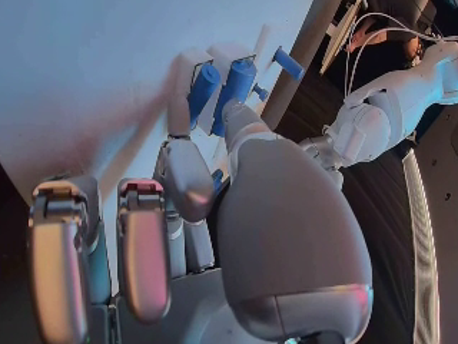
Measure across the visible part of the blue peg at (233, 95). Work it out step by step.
Real size ≈ 2.1 cm
Edges: (220, 90), (244, 100)
Size in the image = sqrt((244 - 220)^2 + (100 - 90)^2) = 26 px
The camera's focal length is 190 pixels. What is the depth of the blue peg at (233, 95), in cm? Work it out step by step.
Distance from the camera = focal length * real size / size in the image = 190 * 2.1 / 26 = 15.3 cm
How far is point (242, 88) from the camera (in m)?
0.150
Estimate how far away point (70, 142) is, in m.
0.088
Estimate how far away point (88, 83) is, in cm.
8.0
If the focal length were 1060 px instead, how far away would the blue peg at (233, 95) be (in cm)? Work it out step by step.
Distance from the camera = focal length * real size / size in the image = 1060 * 2.1 / 26 = 85.6 cm
